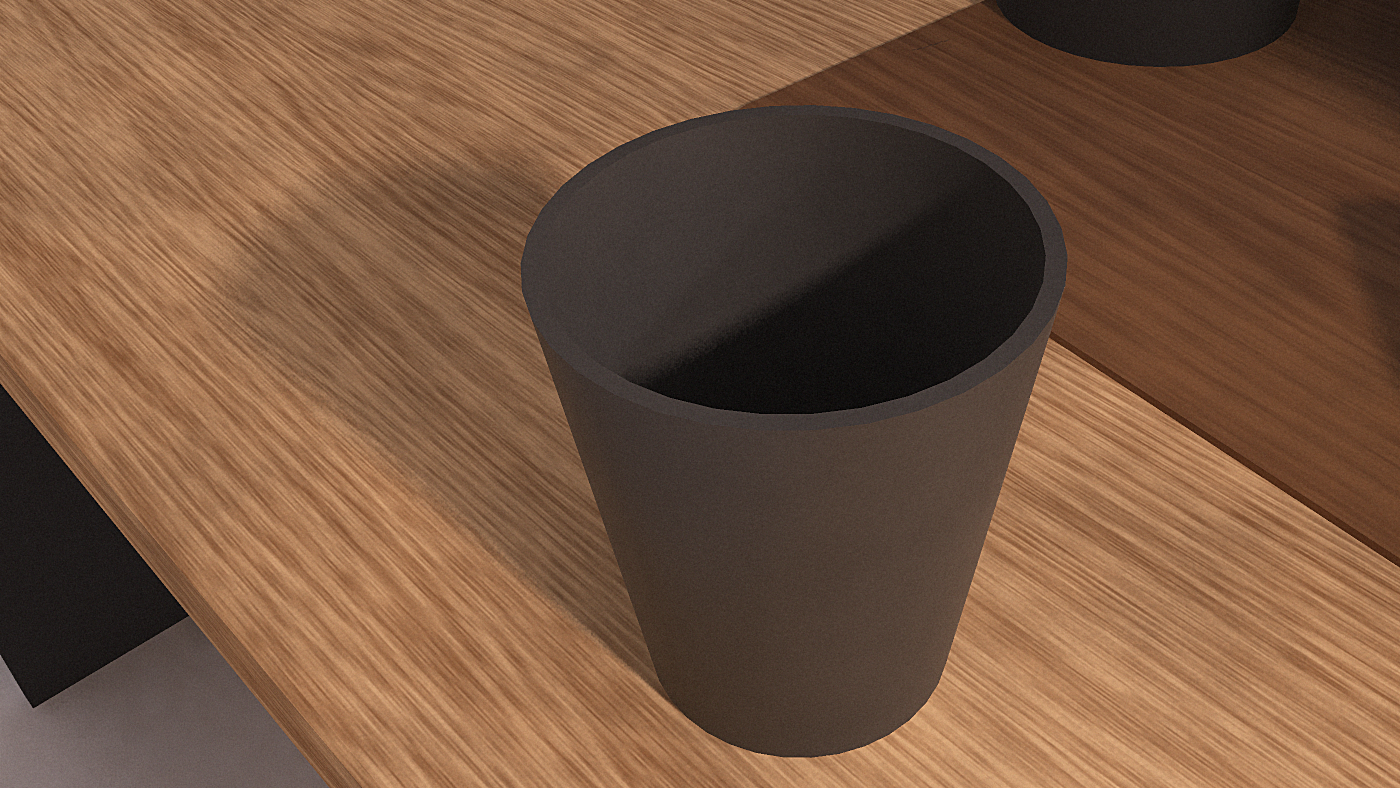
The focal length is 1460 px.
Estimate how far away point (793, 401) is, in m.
0.268
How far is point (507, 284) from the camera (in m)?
0.352
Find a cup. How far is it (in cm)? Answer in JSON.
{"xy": [796, 310], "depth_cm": 25.7}
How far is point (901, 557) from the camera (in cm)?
20.8
